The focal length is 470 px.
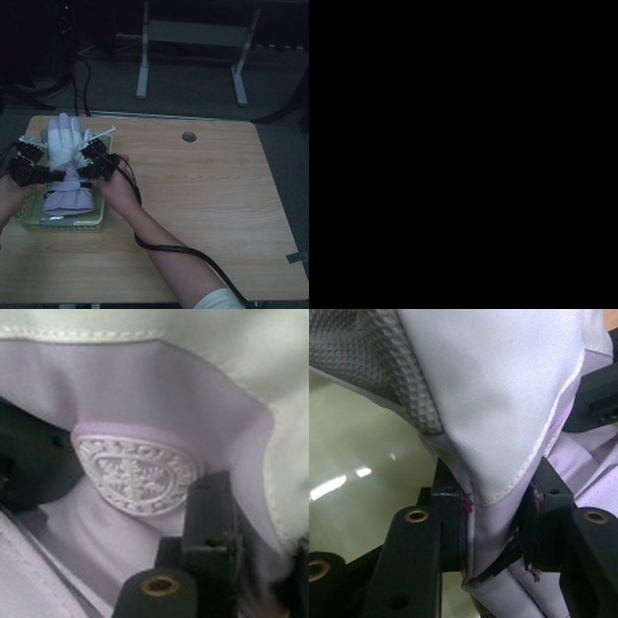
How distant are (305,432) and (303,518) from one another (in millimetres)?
16

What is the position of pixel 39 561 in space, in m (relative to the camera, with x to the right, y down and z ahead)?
(-0.023, 0.020, 0.095)

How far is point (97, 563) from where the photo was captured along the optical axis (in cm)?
9.6

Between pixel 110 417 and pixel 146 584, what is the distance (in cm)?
3.1

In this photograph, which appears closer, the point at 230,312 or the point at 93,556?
the point at 230,312

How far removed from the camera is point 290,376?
76 mm

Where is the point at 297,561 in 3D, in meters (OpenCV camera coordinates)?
(0.028, 0.019, 0.086)

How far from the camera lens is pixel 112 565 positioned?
0.310 ft

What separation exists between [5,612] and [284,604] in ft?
0.185

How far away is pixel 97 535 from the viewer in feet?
0.318

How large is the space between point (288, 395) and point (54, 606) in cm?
5.9

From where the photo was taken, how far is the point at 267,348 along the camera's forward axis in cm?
7.5

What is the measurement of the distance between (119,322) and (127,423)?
0.73 inches

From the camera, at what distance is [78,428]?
0.088m

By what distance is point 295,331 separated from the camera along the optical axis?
7.2 centimetres

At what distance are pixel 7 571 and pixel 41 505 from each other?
0.050ft

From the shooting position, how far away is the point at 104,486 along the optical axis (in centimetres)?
9.1

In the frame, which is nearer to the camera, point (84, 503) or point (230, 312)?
point (230, 312)

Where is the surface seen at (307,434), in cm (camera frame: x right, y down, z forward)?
(2.6, -0.5, 7.7)

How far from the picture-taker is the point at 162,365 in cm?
7.8
